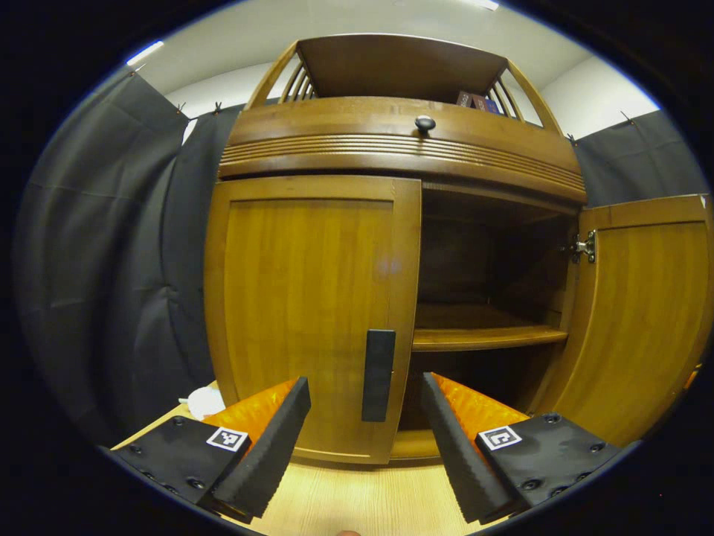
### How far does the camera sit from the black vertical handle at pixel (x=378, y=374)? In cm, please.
27.0 centimeters

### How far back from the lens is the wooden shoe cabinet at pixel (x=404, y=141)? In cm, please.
27.5 centimeters

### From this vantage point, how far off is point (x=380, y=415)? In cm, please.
27.1 centimeters

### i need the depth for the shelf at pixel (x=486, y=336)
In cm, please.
31.3 centimeters

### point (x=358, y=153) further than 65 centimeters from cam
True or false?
false

